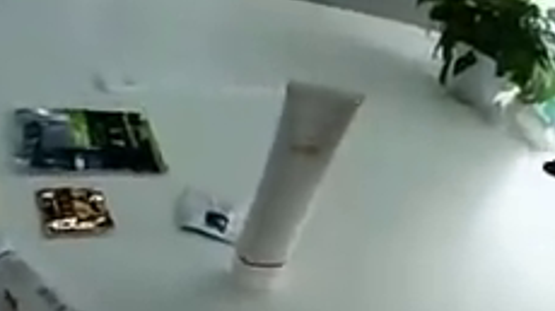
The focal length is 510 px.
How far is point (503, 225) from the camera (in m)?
0.65
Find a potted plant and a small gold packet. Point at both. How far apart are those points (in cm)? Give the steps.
Potted plant: at (503, 37), depth ≈ 94.3 cm
Small gold packet: at (68, 210), depth ≈ 44.1 cm
Offset across the image ≈ 82.5 cm
Depth offset = 94.3 - 44.1 = 50.2 cm
Straight-line distance = √(offset across the image² + depth offset²) = √(82.5² + 50.2²) = 96.6 cm
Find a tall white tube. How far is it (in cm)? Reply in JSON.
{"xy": [314, 114], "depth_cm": 33.5}
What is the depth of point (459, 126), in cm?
92.6
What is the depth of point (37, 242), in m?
0.40
